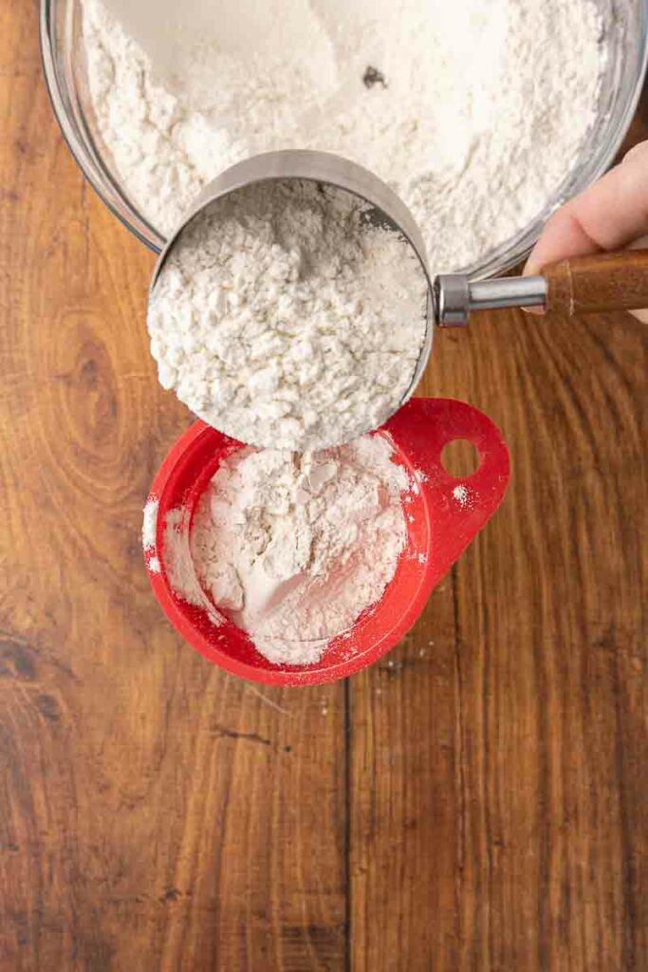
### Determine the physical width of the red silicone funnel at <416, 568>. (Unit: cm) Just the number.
8.8

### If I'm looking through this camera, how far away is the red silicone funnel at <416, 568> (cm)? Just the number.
40.1

